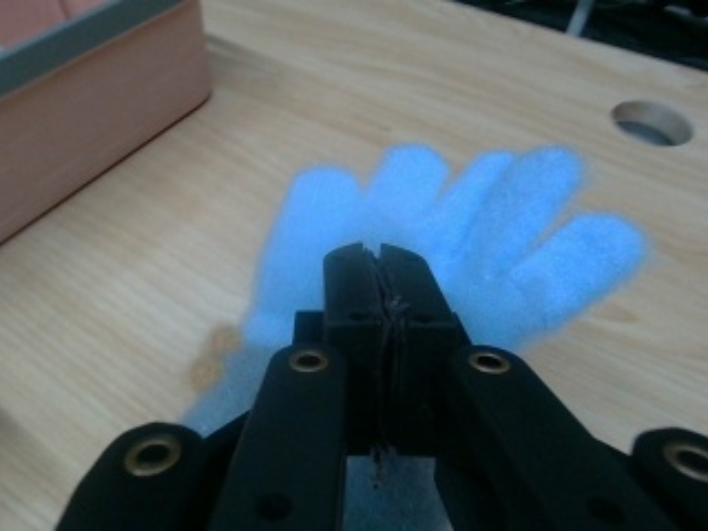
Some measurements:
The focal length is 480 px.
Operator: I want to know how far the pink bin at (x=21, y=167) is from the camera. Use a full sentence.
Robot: Seen from the camera, the pink bin at (x=21, y=167) lies at a depth of 229 millimetres.
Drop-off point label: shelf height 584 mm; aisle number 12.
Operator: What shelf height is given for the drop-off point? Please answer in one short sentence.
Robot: The shelf height given for the drop-off point is 584 mm.
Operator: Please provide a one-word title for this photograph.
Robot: Glove
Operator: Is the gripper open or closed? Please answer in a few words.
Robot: The gripper is closed.
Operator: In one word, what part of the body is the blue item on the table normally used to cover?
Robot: Hand
